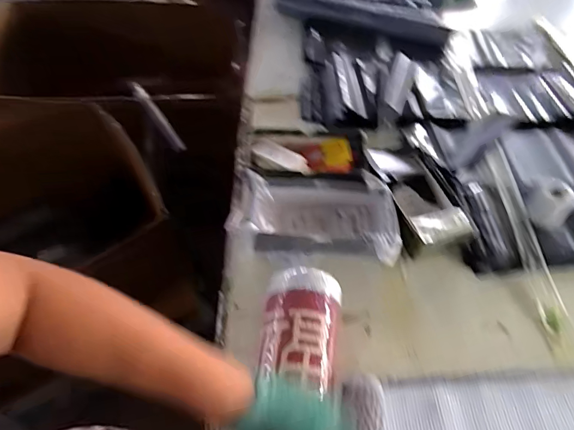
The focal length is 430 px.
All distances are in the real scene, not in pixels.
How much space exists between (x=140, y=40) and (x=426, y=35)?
1098 mm

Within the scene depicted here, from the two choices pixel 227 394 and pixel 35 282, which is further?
pixel 227 394

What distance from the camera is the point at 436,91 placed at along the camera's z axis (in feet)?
2.895

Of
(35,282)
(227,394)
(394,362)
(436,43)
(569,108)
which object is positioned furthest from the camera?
(436,43)

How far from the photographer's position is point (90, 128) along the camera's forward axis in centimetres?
112.1

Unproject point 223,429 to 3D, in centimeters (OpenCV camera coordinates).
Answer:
(-7.7, 26.2, 52.4)

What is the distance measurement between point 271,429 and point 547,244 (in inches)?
21.90

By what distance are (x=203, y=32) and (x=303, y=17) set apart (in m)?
0.613

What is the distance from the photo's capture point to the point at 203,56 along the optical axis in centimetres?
170.0

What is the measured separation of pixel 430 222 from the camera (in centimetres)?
66.1

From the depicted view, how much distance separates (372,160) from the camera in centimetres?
73.5

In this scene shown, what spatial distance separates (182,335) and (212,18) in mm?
1393

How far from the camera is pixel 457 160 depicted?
2.410 ft

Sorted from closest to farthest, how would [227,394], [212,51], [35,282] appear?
1. [35,282]
2. [227,394]
3. [212,51]

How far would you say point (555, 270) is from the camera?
660 mm

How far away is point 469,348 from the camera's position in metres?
0.602

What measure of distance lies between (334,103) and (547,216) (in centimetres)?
45.7

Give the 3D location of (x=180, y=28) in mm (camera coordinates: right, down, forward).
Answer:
(-384, -676, 1566)

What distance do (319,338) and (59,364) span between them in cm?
27.3

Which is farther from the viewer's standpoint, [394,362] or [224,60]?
[224,60]

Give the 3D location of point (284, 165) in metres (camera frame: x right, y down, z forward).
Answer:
(-0.003, -0.090, 0.767)

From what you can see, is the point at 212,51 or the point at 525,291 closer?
the point at 525,291

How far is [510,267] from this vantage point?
66.7cm
